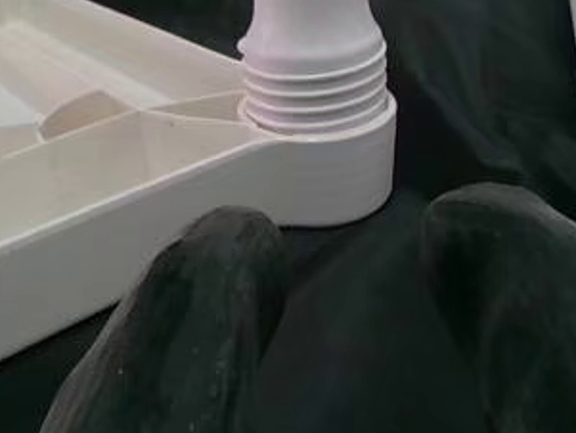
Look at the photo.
Along the optical axis, the spot at (425, 16) is offset behind the spot at (553, 372) by 307 mm.
From the look of it, the spot at (295, 92) is 233 mm from the camera.
The spot at (553, 92) lies at roughly 302 mm from the camera.
